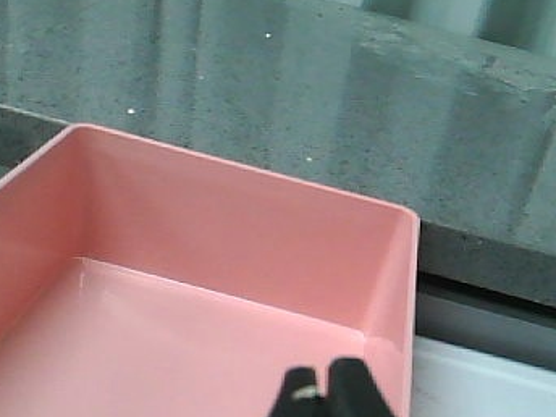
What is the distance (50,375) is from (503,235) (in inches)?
11.88

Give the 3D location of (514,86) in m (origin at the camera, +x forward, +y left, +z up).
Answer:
(0.902, -0.274, 0.142)

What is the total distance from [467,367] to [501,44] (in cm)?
69.0

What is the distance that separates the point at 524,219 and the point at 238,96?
0.268 m

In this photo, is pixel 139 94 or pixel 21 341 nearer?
pixel 21 341

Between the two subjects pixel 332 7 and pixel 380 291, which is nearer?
pixel 380 291

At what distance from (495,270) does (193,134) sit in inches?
9.42

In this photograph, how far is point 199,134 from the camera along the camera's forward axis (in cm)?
59.2

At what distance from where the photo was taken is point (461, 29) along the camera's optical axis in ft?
3.668

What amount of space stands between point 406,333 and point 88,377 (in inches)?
7.51

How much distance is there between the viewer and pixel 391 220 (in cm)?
51.7

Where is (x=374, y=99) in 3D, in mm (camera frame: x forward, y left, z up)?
(755, -92, 105)

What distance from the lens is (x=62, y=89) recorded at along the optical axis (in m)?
0.612

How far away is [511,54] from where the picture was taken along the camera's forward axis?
1.053 metres

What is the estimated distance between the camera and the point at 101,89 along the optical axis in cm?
62.9

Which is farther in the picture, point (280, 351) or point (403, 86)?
point (403, 86)

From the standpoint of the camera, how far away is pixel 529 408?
525mm

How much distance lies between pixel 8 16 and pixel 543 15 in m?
0.712

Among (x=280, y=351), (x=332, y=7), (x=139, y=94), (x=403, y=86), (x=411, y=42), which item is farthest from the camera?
(x=332, y=7)

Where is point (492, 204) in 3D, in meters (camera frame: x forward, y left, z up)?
(0.576, -0.158, 0.003)

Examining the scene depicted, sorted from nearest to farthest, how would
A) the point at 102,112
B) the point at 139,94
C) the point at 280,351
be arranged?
1. the point at 280,351
2. the point at 102,112
3. the point at 139,94

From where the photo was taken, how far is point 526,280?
531 millimetres

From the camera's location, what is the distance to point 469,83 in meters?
0.878
